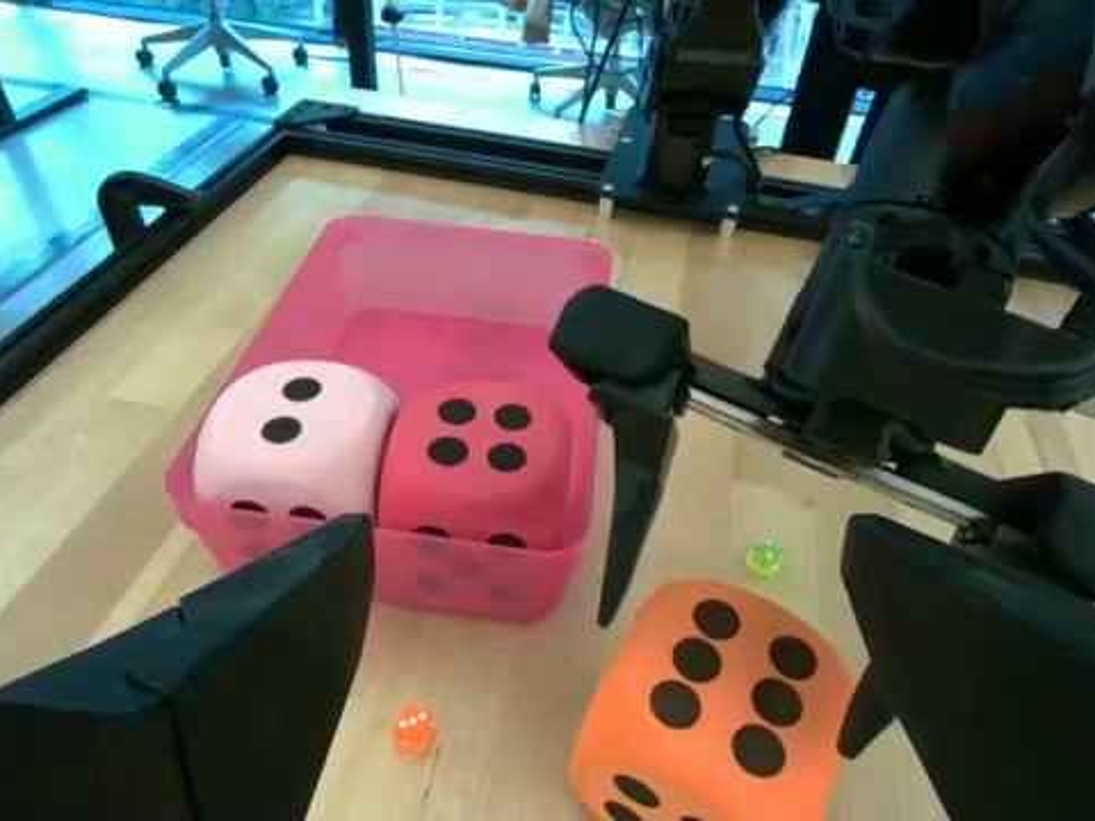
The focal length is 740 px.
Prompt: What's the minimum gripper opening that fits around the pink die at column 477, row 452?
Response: roughly 7.9 cm

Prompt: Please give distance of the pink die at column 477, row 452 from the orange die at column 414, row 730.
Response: roughly 11.7 cm

